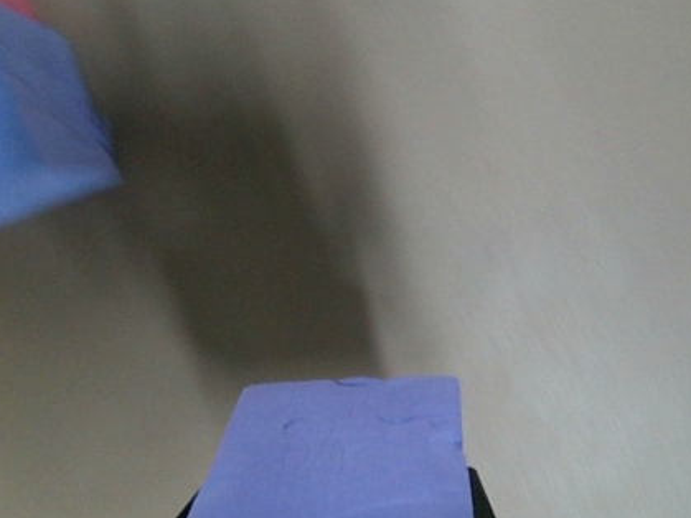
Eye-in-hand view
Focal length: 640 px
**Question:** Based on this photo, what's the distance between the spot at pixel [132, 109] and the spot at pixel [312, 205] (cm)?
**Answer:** The distance is about 8.2 cm.

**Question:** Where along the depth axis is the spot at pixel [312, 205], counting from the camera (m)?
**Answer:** Somewhere near 0.257 m.

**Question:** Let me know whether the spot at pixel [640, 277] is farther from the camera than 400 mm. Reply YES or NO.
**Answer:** NO.

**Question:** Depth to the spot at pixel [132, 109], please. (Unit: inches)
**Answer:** Around 10.3 in.

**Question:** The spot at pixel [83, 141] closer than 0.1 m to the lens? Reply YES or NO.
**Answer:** NO.

